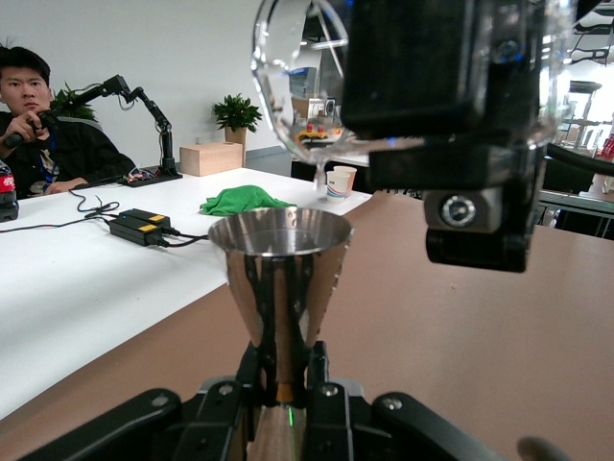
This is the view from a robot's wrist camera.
Does the surface at (66,181) sit beyond the 250 cm mark from the camera? Answer: No.
Where along the depth axis is the jigger at (279,279), counting from the camera in cm? A rough figure will do. Answer: 11
what is the distance from camera to the surface at (354,171) minus the distance to the surface at (275,86)
Give it in cm. A rough figure will do. Answer: 102
For the log: distance between the jigger at (279,279) and the surface at (155,256) in cm? A rough figure will do. Answer: 64
Estimate depth: the surface at (413,377). Give it in cm. A rough figure will do. Answer: 43
From the camera's point of view, how much farther is the surface at (74,167) than the surface at (417,137) in cm? A rough figure will do. Answer: 135
What's the camera's distance to the surface at (155,256) in cm? A rough figure will do. Answer: 69
How distant is the surface at (66,181) from the surface at (417,137) in cm? A rough figure will do. Answer: 165
